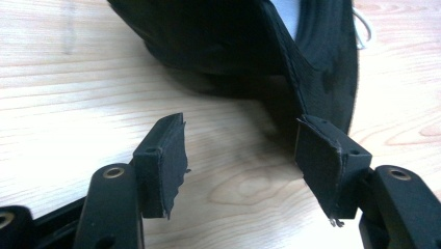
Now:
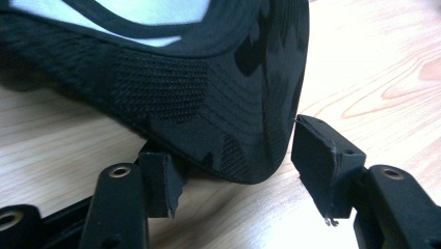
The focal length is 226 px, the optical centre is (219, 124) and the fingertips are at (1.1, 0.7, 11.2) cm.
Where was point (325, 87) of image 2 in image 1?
[370, 119]
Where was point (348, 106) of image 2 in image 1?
[391, 136]
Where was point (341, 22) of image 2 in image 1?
[385, 69]
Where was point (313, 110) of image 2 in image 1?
[361, 135]
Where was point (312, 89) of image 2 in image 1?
[361, 119]
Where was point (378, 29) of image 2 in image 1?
[417, 78]
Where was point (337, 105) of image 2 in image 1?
[381, 134]
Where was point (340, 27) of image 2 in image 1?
[384, 73]
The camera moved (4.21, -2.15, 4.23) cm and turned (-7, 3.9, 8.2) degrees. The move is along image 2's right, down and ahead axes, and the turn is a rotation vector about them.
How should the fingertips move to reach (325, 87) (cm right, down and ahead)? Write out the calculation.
Same point in image 1: (370, 119)
Lens distortion: small, but the shift is too small to rely on once the turn is undone
Depth by eye ≈ 17.0 cm
Right of the camera = (x - centre x) · depth / focal length = (325 - 219) · 17.0 / 226 = 8.0 cm
Down from the camera = (y - centre y) · depth / focal length = (87 - 124) · 17.0 / 226 = -2.8 cm
From the fingertips = (right, down, depth) - fingertips = (8.0, -2.8, 17.0) - (1.1, 0.7, 11.2) = (6.9, -3.5, 5.8) cm
Would closing now pinch that exact spot? no
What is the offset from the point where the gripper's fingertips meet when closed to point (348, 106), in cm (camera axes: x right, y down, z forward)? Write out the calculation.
Same point in image 1: (391, 136)
Lens distortion: small
Corrected for the turn = (391, 136) rotated by (7, -3.9, -8.2) degrees = (367, 86)
Shift in y = 86 - 106 = -20 px
Pixels from centre = 86 - 124 = -38 px
Depth = (focal length · move down - pixels from centre · move ahead) / shift = (226 · (-2.15) - (-38) · 4.23) / (-20) = (-485.9 - (-160.74)) / (-20) = -325.16 / (-20) = 16.3 cm
Right of the camera ≈ 9.5 cm
Down from the camera ≈ -1.3 cm
From the fingertips = (right, down, depth) - fingertips = (9.5, -1.3, 16.3) - (1.1, 0.7, 11.2) = (8.4, -2.0, 5.1) cm
Would closing now pinch that exact spot? no
